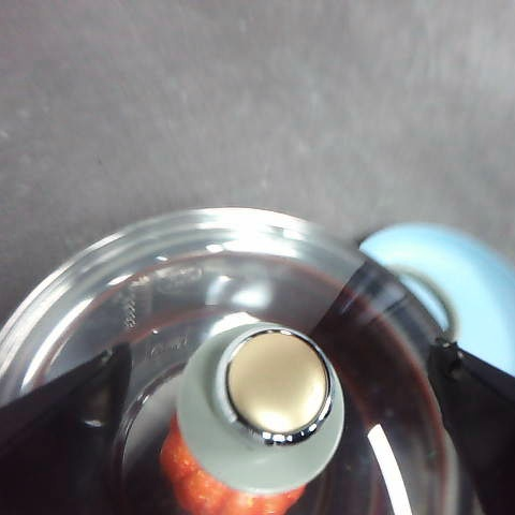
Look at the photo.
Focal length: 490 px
**Mirror the photo across its vertical centre line. From the orange pumpkin, which way is the lid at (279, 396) now, right or left?**
left

**Would a robot that believes the lid is further left than the orange pumpkin in this view be mistaken?**
yes

